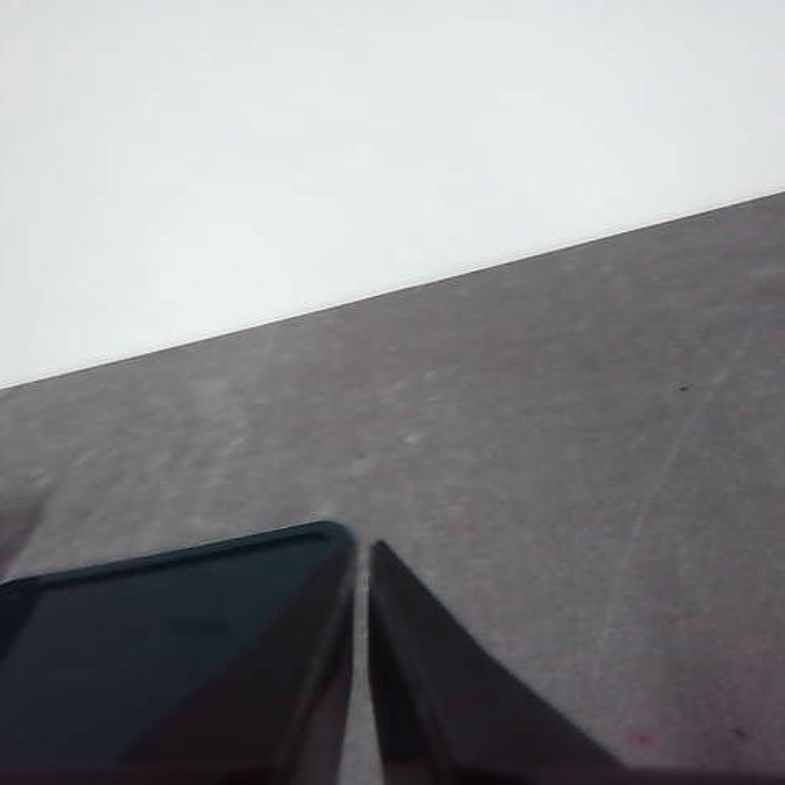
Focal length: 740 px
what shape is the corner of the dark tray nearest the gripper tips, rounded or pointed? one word rounded
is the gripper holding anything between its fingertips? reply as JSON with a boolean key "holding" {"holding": false}
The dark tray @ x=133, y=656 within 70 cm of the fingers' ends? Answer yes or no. Yes.
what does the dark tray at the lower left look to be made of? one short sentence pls It looks like it's made of plastic.
